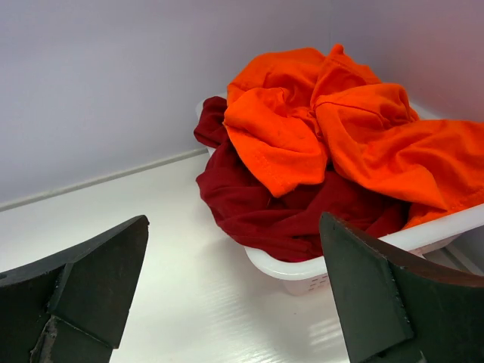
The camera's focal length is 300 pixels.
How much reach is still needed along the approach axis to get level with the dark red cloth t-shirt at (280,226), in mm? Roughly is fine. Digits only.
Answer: 51
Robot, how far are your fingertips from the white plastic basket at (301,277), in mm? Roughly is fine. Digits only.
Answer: 96
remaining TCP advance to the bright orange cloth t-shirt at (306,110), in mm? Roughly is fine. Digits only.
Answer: 197
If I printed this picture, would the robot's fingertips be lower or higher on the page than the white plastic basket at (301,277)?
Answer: higher
